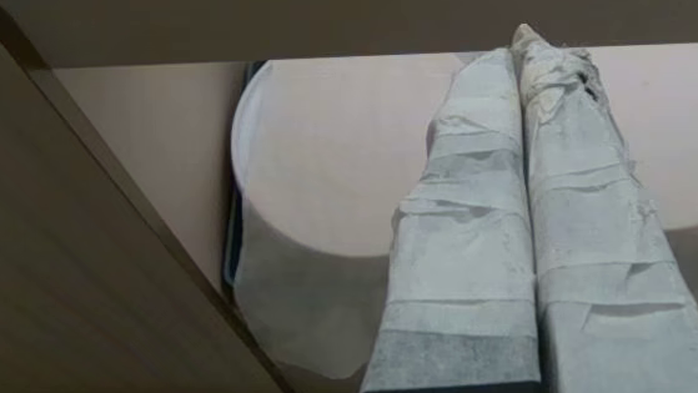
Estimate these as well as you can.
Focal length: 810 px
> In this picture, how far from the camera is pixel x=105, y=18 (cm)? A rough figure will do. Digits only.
38
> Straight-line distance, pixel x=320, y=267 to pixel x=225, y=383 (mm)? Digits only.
290
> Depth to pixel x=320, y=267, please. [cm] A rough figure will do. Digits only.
70
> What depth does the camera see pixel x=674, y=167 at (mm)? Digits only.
670
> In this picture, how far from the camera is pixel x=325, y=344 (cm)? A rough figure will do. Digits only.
80
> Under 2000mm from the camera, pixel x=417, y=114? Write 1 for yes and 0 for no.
1
